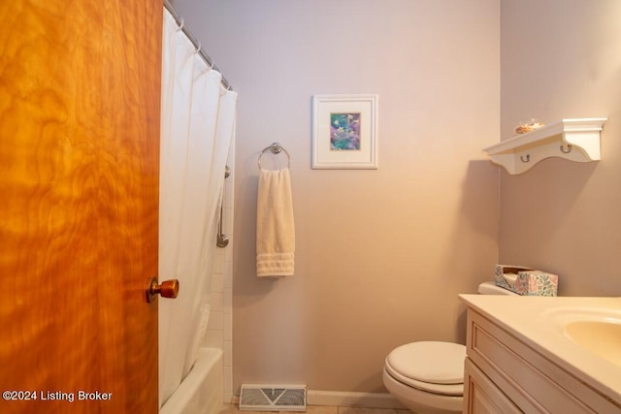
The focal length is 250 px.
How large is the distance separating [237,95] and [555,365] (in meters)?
1.68

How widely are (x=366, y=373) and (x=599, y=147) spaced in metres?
1.50

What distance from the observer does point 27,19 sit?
33 cm

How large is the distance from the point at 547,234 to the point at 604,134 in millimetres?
454

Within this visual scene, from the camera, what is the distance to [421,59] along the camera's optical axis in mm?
1485

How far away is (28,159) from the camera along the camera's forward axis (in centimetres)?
33

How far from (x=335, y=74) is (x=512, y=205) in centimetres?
123

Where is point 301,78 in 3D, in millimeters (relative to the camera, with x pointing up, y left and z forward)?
(767, 55, 1514)

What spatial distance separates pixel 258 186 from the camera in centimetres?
150

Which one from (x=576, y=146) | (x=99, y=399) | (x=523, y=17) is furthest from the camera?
(x=523, y=17)

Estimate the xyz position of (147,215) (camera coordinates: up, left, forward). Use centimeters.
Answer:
(-2, 38, 59)

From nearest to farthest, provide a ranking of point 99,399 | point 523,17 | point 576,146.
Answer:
point 99,399 → point 576,146 → point 523,17

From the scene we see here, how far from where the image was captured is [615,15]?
2.89 feet

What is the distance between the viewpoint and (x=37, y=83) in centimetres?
34

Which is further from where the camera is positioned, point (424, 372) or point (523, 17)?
point (523, 17)

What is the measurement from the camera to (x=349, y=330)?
1.50 metres

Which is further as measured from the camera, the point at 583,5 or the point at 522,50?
the point at 522,50

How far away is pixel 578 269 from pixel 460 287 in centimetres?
56

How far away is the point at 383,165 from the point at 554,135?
0.73 metres

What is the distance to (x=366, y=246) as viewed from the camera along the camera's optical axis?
151cm

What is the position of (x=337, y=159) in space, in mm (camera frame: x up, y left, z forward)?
(282, -159, 1513)

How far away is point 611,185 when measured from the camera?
882 mm

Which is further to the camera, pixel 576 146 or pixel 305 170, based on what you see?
pixel 305 170
